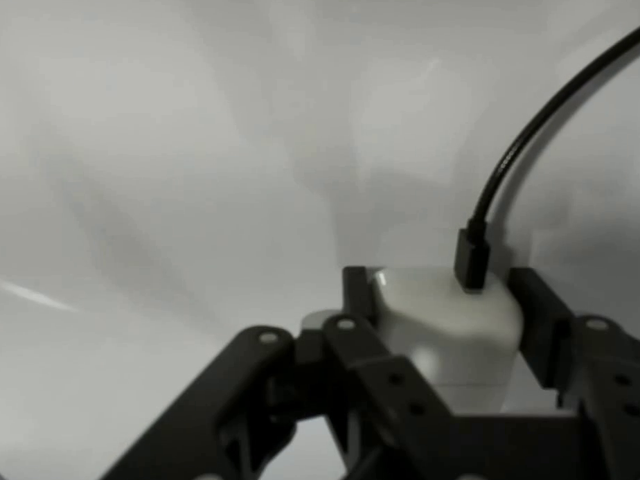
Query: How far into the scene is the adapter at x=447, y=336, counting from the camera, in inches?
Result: Roughly 5.5 in from the viewpoint.
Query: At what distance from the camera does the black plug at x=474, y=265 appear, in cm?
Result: Somewhere near 14.6 cm.
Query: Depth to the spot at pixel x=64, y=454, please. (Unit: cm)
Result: It's about 25.0 cm away.
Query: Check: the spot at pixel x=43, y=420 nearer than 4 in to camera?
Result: No.
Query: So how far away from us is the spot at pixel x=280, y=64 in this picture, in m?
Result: About 0.160 m.
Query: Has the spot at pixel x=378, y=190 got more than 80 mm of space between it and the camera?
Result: Yes.
